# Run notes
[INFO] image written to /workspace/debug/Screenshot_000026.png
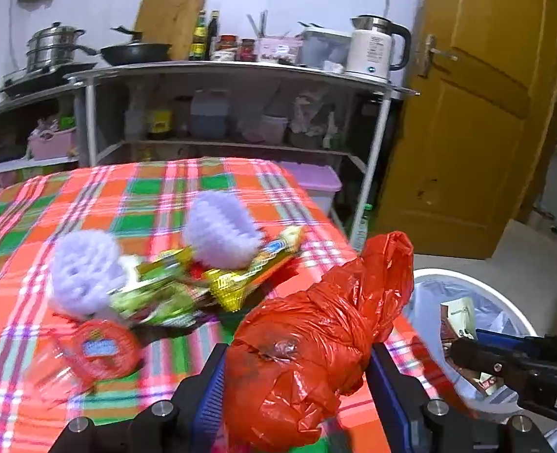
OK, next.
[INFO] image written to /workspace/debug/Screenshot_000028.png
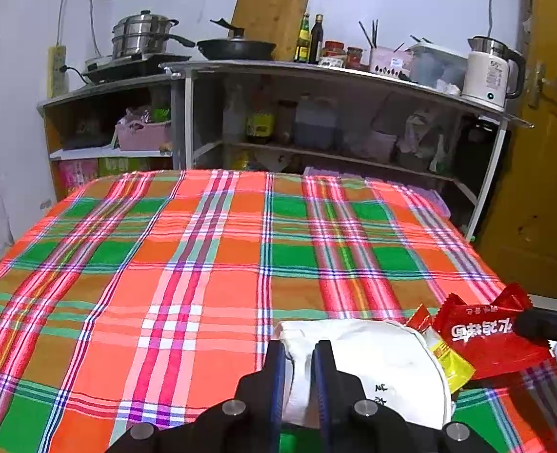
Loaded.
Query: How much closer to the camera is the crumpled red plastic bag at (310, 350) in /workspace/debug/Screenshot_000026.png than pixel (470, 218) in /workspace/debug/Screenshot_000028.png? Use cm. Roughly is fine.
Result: 78
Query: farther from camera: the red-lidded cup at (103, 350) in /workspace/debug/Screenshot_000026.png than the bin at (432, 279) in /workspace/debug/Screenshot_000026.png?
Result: No.
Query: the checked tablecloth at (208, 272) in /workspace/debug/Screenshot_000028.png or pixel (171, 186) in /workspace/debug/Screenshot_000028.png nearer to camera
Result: checked tablecloth at (208, 272) in /workspace/debug/Screenshot_000028.png
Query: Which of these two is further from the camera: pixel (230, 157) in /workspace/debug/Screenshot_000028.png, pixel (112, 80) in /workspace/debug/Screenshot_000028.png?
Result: pixel (230, 157) in /workspace/debug/Screenshot_000028.png
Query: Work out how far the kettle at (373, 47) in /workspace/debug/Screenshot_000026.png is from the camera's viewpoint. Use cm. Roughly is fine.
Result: 80
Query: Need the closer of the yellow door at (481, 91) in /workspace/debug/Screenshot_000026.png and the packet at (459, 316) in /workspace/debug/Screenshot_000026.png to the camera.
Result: packet
